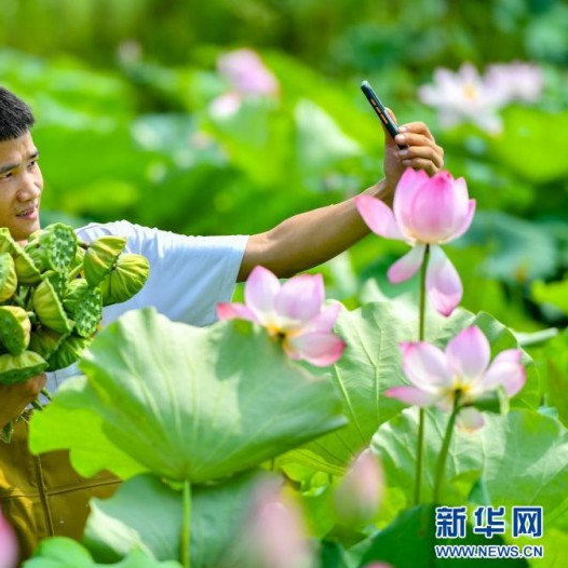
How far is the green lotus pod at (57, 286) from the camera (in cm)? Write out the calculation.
Edges: (46, 271), (63, 297)
Actual size ≈ 4.5 cm
Size in pixels = √((63 - 46)² + (297 - 271)²) = 31 px
Focal length ≈ 3840 px
Distance from the camera = focal length × actual size / size in pixels = 3840 × 4.5 / 31 = 557.4 cm
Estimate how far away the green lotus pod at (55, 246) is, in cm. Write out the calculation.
Edges: (24, 248), (79, 248)
Actual size ≈ 7.8 cm
Size in pixels = 79 - 24 = 55 px
Distance from the camera = focal length × actual size / size in pixels = 3840 × 7.8 / 55 = 544.6 cm
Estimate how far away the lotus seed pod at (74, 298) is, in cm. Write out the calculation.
Edges: (85, 279), (66, 311)
Actual size ≈ 5.4 cm
Size in pixels = √((85 - 66)² + (311 - 279)²) = 37 px
Distance from the camera = focal length × actual size / size in pixels = 3840 × 5.4 / 37 = 560.4 cm
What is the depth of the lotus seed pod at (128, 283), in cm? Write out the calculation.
Edges: (140, 255), (105, 306)
Actual size ≈ 9.1 cm
Size in pixels = √((140 - 105)² + (306 - 255)²) = 62 px
Distance from the camera = focal length × actual size / size in pixels = 3840 × 9.1 / 62 = 563.6 cm
